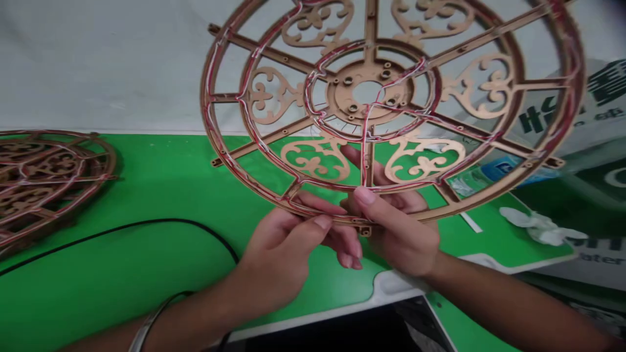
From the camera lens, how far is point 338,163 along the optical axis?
0.116 meters

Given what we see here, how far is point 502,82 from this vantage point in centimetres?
10.5

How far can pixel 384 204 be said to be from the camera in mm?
107

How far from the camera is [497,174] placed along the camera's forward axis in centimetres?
24.7

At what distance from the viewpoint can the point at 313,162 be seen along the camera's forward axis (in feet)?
0.386

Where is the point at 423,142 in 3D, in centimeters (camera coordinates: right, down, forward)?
(7.7, -3.2, 11.1)

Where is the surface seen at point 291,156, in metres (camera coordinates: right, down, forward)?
(-0.020, -0.020, 0.119)

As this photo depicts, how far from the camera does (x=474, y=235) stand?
0.835ft

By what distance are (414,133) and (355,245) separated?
0.115 m

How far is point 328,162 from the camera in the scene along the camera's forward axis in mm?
117

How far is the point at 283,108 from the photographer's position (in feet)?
0.387

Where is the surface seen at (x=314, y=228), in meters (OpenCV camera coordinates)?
(-0.001, 0.043, 0.095)

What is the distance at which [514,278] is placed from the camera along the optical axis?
0.604ft
